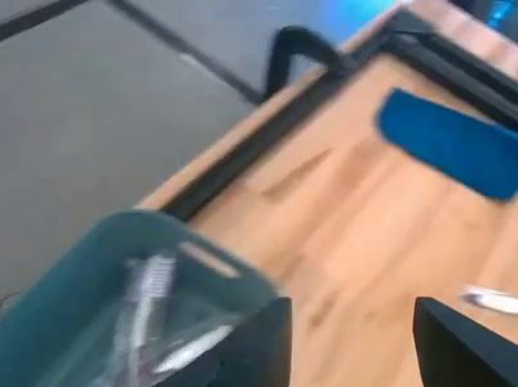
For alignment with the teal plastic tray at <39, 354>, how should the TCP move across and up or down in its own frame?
To center the teal plastic tray at <39, 354> on the tool axis, the gripper moves 19.6 centimeters left and 11.0 centimeters down.
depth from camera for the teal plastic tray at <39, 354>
The depth of the teal plastic tray at <39, 354> is 27.2 centimeters.
